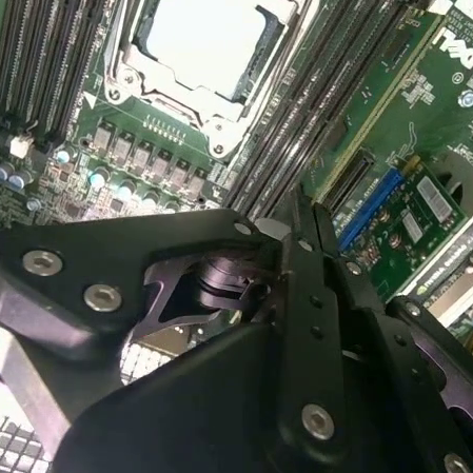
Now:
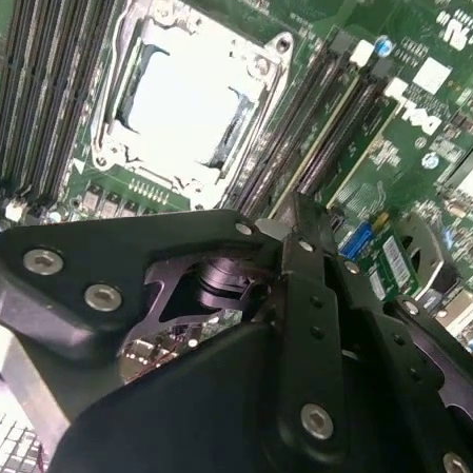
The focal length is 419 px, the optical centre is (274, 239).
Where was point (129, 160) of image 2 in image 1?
[145, 92]
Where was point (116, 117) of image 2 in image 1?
[133, 42]
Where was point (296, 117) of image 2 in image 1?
[327, 46]
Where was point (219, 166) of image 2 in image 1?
[242, 101]
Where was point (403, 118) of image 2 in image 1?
[441, 49]
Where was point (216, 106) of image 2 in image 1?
[242, 30]
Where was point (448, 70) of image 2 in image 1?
out of view
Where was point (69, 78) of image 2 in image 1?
out of view
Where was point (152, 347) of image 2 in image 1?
hidden
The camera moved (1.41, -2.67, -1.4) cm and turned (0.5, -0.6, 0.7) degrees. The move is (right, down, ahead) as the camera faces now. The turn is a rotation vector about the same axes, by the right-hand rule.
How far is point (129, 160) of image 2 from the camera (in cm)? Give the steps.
Same point in image 1: (145, 92)
Lens distortion: small
Without the rotation = (145, 92) rotated by (-0.5, 0.6, -0.7) degrees = (148, 98)
Disparity in y = 98 - 160 = -62 px
Pixels from centre = 98 - 239 = -141 px
Depth = (focal length * move down - pixels from centre * move ahead) / disparity = (419 * (-2.67) - (-141) * (-1.4)) / (-62) = (-1118.73 - 197.4) / (-62) = -1316.13 / (-62) = 21.2 cm
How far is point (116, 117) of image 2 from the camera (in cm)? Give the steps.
Same point in image 1: (133, 42)
Lens distortion: small
Without the rotation = (133, 42) rotated by (-0.5, 0.6, -0.7) degrees = (136, 49)
Disparity in y = 49 - 117 = -68 px
Pixels from centre = 49 - 239 = -190 px
Depth = (focal length * move down - pixels from centre * move ahead) / disparity = (419 * (-2.67) - (-190) * (-1.4)) / (-68) = (-1118.73 - 266) / (-68) = -1384.73 / (-68) = 20.4 cm
